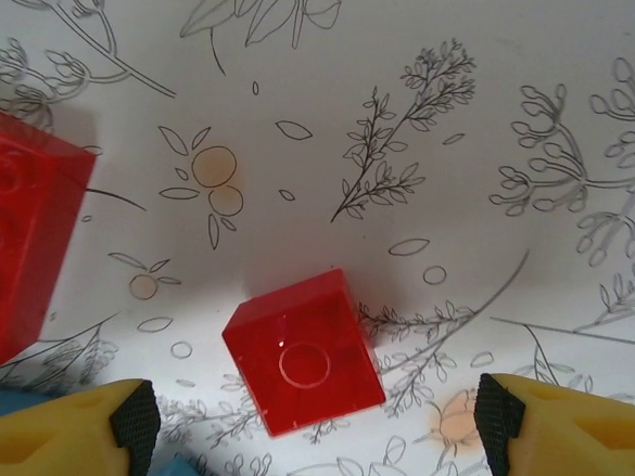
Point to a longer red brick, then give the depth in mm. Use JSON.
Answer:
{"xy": [10, 252], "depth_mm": 104}

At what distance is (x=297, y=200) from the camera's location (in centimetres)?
11.8

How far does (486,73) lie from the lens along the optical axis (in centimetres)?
10.9

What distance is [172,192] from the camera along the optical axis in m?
0.119

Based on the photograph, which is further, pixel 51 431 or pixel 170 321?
pixel 170 321

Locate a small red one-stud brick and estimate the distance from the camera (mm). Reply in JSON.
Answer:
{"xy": [303, 351], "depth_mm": 104}

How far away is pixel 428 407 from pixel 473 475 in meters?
0.029

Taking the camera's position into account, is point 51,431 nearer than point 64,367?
Yes

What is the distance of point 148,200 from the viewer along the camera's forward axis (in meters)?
0.120

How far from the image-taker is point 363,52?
0.109 m

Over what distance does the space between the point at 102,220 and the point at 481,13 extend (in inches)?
4.60

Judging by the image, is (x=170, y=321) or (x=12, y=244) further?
(x=170, y=321)

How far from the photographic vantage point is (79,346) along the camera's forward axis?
0.131 meters

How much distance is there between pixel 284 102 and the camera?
11.2cm

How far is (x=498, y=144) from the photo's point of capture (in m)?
0.113

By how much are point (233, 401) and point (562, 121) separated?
124 mm

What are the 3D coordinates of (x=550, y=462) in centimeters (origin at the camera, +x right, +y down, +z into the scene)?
(3.7, 3.6, 6.7)

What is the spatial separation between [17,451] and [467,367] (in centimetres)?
11.1

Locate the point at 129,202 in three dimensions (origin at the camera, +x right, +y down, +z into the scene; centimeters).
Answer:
(-5.4, -1.0, 12.0)
